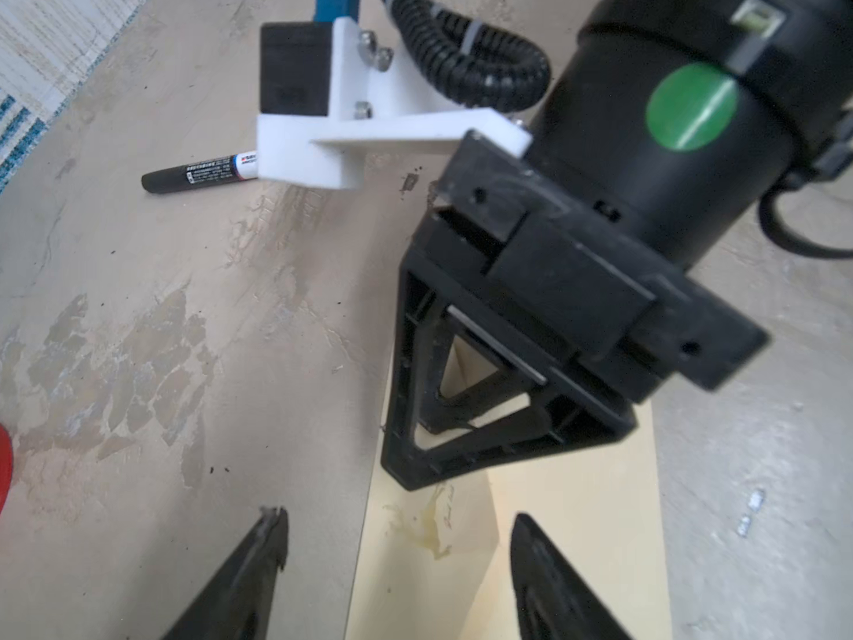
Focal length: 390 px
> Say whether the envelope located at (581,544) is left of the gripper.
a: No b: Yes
a
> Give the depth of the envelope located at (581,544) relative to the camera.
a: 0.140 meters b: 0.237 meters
a
